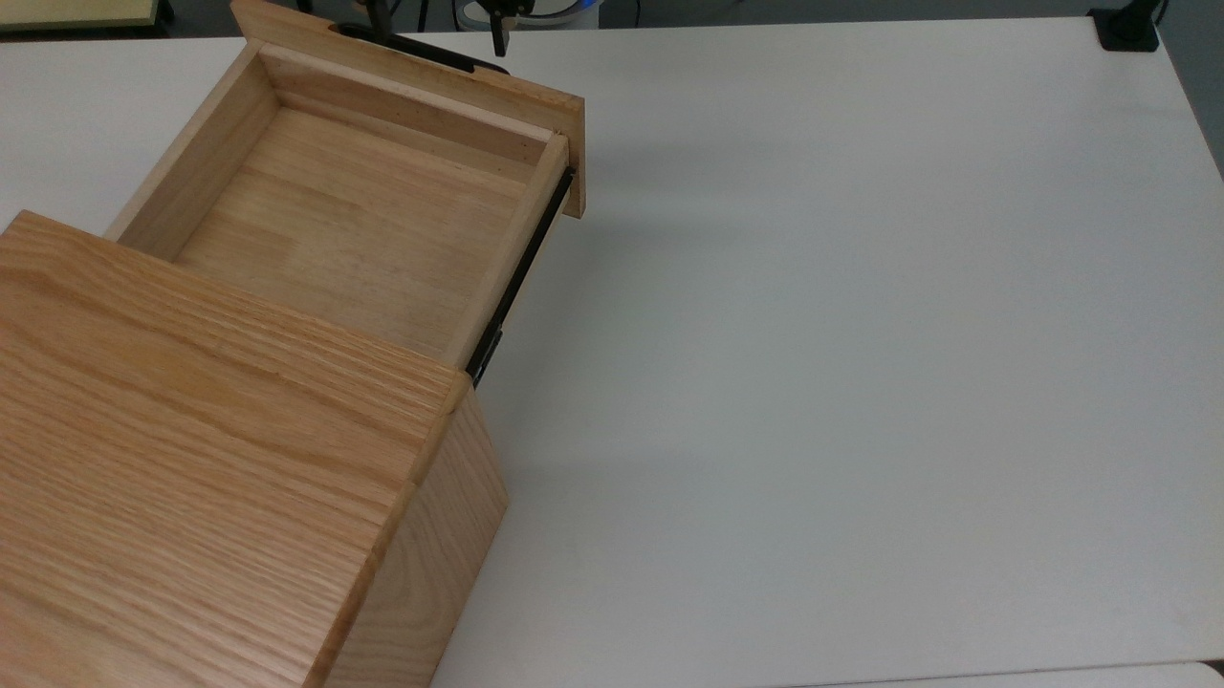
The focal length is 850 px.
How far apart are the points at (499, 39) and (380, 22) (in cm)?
9.1
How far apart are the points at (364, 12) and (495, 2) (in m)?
0.11
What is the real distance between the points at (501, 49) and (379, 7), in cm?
9.5
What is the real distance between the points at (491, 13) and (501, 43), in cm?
3.3
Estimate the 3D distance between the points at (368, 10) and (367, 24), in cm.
1.9
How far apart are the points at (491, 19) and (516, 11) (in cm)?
2.3
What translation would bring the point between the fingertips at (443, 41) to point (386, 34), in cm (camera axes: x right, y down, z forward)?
-4.3, -0.4, -0.3
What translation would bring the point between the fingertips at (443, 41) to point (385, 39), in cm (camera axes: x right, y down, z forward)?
-4.3, 0.0, -0.4
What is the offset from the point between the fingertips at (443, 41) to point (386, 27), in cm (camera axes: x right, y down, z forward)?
-4.3, -0.9, -0.4
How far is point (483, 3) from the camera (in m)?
0.61
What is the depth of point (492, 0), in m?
0.60
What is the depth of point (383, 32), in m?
0.65
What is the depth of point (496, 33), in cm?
63.2
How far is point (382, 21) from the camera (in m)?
0.65
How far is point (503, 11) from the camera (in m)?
0.61
